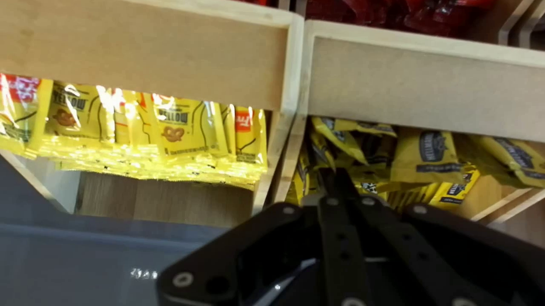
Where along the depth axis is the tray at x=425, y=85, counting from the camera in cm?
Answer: 15.7cm
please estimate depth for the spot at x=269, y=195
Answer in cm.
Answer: 23.7cm
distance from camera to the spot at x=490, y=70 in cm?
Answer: 16.1cm
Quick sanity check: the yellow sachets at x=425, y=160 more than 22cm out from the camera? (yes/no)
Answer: No
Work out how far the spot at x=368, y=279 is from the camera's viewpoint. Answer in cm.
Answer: 7.7cm
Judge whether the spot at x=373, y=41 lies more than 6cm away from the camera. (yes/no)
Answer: Yes
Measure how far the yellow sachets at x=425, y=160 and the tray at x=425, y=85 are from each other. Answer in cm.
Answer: 3.8cm
